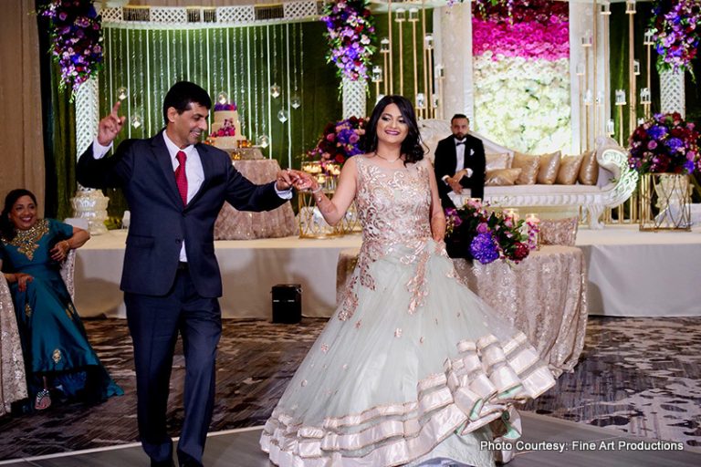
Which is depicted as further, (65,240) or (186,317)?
(65,240)

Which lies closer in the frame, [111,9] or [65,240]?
[65,240]

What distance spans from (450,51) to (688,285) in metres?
7.15

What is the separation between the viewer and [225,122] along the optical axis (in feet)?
36.8

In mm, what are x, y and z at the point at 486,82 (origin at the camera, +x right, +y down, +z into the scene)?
(2071, -2308, 14750)

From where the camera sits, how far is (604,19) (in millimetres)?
14172

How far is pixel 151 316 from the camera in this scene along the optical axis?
3961 mm

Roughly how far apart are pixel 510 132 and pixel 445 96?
116cm

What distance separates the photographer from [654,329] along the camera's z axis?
7723 mm

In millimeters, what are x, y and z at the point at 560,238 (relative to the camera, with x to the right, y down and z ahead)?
(1481, 35, 6797)

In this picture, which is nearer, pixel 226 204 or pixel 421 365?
pixel 421 365

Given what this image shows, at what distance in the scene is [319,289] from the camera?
8.74 m

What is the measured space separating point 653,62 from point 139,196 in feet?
39.2

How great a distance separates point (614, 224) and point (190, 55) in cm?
713

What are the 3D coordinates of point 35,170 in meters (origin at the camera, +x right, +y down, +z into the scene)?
(-4.04, -0.81, 12.37)

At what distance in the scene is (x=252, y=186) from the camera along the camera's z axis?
425 centimetres

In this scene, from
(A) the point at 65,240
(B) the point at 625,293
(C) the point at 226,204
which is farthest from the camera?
(C) the point at 226,204

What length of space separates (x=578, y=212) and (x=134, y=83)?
23.5 feet

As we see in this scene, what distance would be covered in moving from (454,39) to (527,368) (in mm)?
11322

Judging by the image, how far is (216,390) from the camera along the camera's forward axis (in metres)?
5.87

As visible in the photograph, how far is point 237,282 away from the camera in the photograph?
8852 millimetres

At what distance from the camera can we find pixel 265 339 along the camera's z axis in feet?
25.1

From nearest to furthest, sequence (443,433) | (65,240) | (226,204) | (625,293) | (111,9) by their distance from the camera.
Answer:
(443,433) < (65,240) < (625,293) < (226,204) < (111,9)
